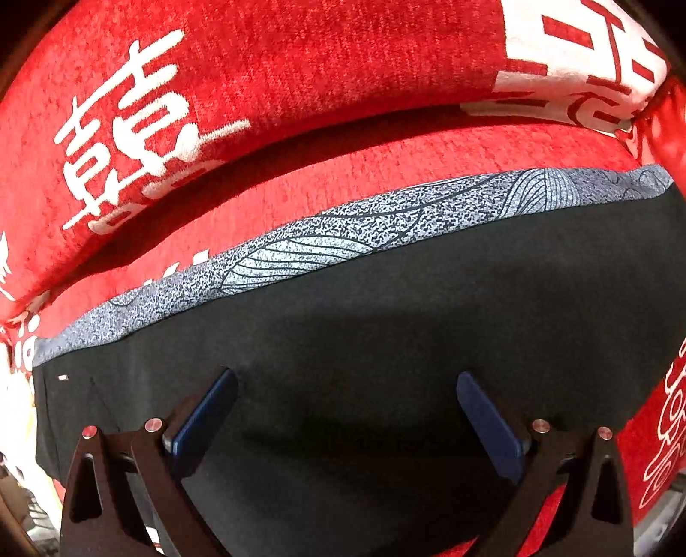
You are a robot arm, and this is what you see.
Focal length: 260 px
[request] Roughly how far is the black pants at (386, 335) from the spot at pixel (278, 159) in the actual scene, in cm? Round it.
[reply] Roughly 13 centimeters
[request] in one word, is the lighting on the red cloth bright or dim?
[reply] bright
[request] Who's farther from the camera here, the grey patterned waistband at (343, 240) or the spot at pixel (525, 324)?
[reply] The grey patterned waistband at (343, 240)
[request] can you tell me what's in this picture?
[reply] a gripper is over a piece of black fabric with a grey patterned band, lying on red cloth with white chinese-style characters.
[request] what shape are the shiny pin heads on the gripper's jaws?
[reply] small and round
